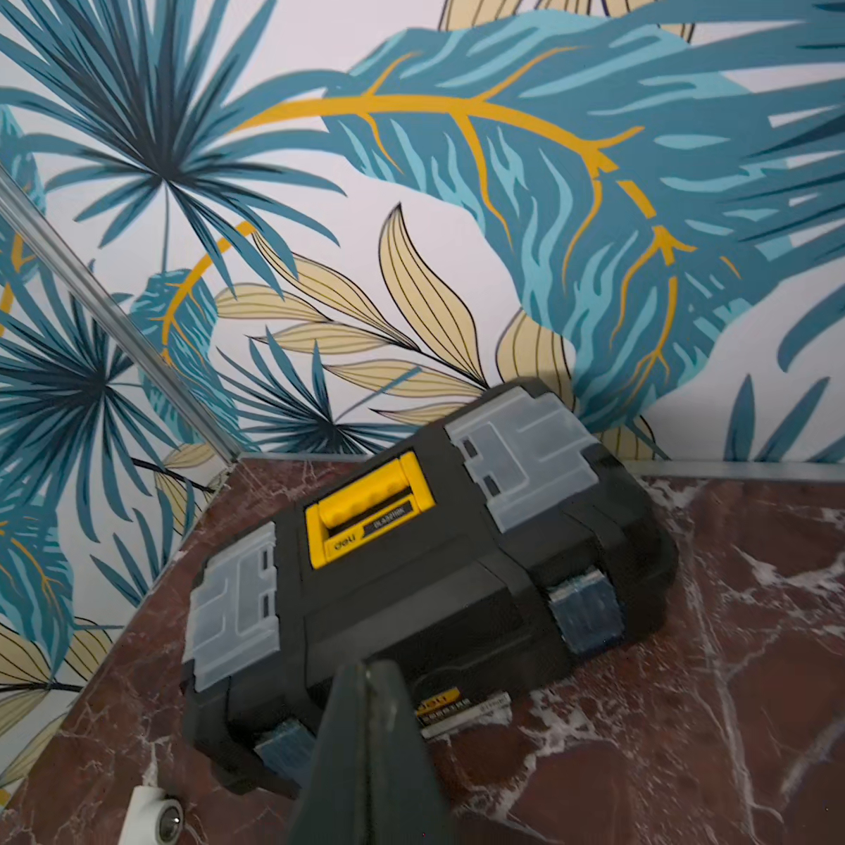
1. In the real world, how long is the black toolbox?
Around 384mm.
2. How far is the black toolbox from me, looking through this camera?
Around 348mm.
